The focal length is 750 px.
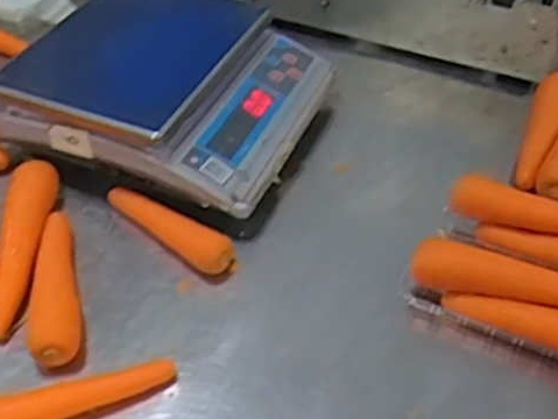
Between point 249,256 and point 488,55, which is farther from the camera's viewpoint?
point 488,55

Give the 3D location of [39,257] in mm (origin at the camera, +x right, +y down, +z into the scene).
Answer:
(-223, 45, 708)

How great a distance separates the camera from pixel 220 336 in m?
0.685

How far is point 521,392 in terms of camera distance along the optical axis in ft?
2.128

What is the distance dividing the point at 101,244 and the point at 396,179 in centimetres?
34.0

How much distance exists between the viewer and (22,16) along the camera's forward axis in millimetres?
1043

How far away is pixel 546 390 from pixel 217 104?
43.8 cm

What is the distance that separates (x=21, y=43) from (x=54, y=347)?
1.680 feet

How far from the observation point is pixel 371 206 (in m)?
0.828

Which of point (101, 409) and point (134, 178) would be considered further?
point (134, 178)

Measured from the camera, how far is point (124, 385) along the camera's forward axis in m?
0.628

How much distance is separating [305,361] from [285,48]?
427mm

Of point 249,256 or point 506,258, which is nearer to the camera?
point 506,258

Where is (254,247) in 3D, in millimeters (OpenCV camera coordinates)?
(-25, 38, 766)

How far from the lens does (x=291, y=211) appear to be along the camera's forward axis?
806 mm

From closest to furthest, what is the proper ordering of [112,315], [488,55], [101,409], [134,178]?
[101,409]
[112,315]
[134,178]
[488,55]

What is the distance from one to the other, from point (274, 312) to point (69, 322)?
0.184 meters

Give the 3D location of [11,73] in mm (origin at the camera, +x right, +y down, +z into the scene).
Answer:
(-281, -143, 793)

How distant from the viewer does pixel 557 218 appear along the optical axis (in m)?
0.729

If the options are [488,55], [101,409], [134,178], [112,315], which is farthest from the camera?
[488,55]

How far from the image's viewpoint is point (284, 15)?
1.074 meters

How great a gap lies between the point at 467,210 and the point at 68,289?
396 millimetres

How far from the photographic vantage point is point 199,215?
2.560ft
